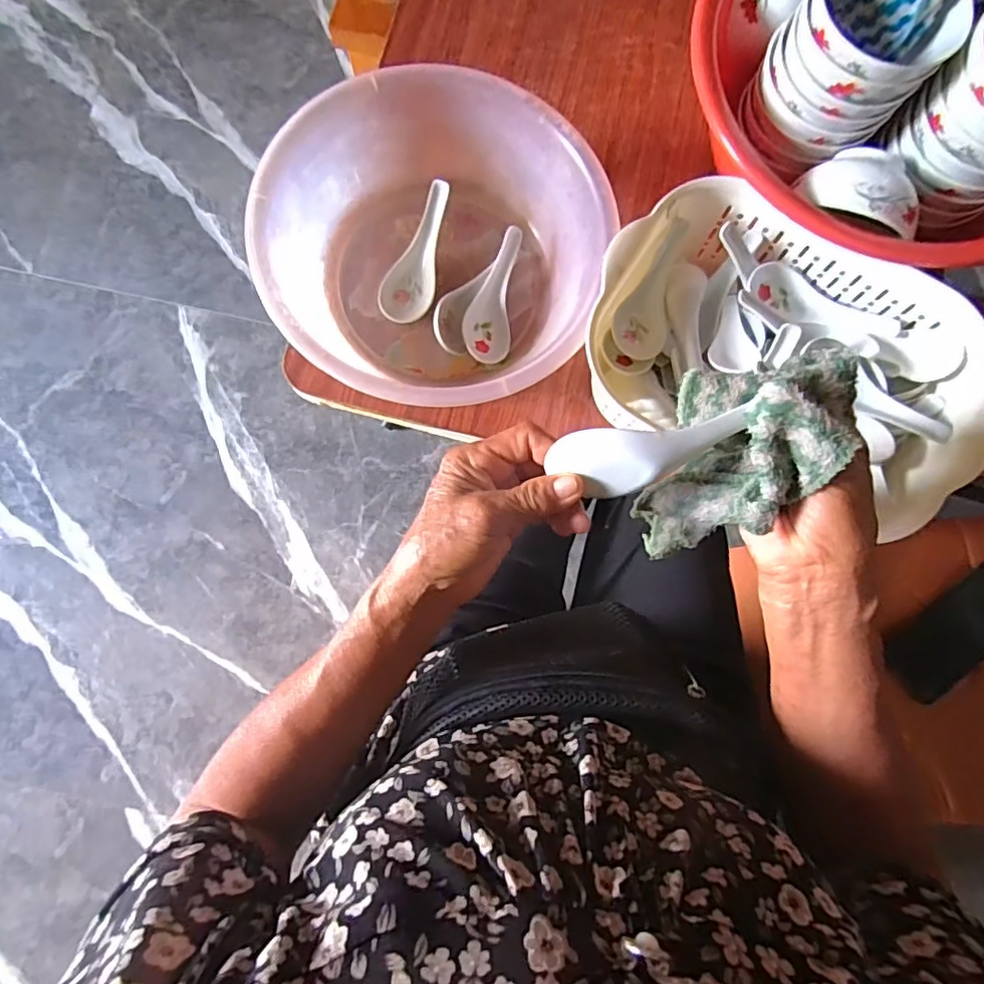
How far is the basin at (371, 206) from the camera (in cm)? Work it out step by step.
Opposite edges: (243, 225), (620, 225)
Physical size across the line of sight ~ 31.8 cm
Apparent size = 620 - 243 = 377 px
Focal length ~ 570 px
Distance from the camera = focal length * physical size / apparent size = 570 * 31.8 / 377 = 48.1 cm
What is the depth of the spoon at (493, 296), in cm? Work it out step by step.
Opposite edges: (508, 227), (493, 365)
Physical size across the line of sight ~ 12.4 cm
Apparent size = sqrt((508 - 493)**2 + (365 - 227)**2) = 139 px
Distance from the camera = focal length * physical size / apparent size = 570 * 12.4 / 139 = 50.8 cm
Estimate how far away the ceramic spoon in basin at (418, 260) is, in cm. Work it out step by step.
Opposite edges: (444, 180), (396, 324)
Physical size across the line of sight ~ 13.4 cm
Apparent size = sqrt((444 - 396)**2 + (324 - 180)**2) = 152 px
Distance from the camera = focal length * physical size / apparent size = 570 * 13.4 / 152 = 50.2 cm
